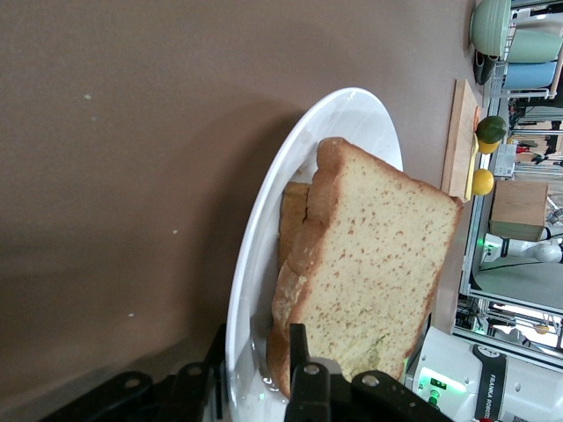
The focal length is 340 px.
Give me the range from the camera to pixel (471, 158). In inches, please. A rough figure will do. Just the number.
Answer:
33
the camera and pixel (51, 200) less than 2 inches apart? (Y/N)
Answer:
N
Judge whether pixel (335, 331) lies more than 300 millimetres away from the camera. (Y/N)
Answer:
N
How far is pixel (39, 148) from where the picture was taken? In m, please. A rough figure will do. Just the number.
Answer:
0.09
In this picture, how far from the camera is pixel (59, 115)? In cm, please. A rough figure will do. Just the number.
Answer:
9
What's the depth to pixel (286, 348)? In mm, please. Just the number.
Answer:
163
